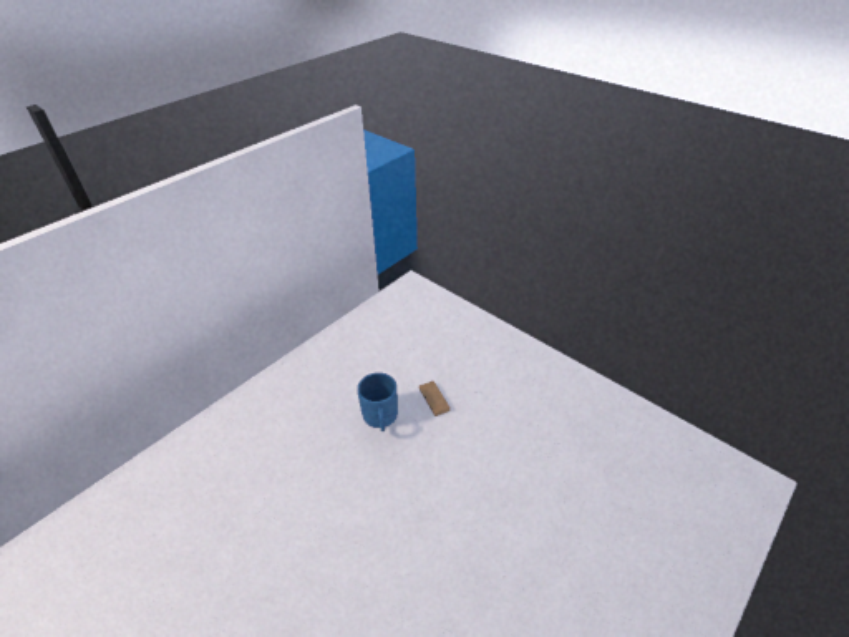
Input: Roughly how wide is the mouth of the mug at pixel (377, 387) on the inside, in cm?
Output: 7 centimetres
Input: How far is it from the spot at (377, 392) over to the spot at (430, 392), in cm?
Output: 11 centimetres
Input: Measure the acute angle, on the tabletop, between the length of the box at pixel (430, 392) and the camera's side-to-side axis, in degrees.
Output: 66 degrees
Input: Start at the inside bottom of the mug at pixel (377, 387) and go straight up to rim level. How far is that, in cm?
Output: 8 centimetres
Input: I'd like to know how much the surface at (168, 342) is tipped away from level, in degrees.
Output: 90 degrees
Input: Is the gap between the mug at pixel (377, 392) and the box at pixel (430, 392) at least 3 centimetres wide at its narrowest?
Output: yes
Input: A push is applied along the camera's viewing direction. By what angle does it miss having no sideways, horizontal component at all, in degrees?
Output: 47 degrees
